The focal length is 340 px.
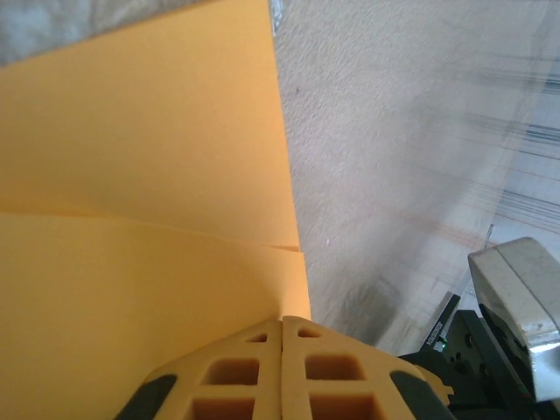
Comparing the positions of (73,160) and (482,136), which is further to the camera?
(482,136)

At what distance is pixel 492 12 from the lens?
15.6 centimetres

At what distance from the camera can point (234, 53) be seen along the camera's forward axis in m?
0.054

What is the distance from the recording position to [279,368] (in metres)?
0.065

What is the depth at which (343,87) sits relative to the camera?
8.2 centimetres

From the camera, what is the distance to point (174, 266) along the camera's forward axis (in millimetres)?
61

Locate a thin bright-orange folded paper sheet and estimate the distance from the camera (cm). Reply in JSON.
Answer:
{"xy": [132, 175], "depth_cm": 4.8}

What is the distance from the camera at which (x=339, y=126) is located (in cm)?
8.7

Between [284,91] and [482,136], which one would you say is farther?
[482,136]

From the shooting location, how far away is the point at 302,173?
0.082 metres

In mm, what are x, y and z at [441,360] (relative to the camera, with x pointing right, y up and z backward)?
(78, -72, -161)

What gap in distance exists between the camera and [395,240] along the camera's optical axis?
0.162 m

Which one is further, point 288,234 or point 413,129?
point 413,129

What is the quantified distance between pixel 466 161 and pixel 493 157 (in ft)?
0.404

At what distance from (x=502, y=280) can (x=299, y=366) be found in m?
0.093

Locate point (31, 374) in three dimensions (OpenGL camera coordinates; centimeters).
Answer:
(-3.4, -2.3, -4.6)

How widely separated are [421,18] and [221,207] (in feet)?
0.286
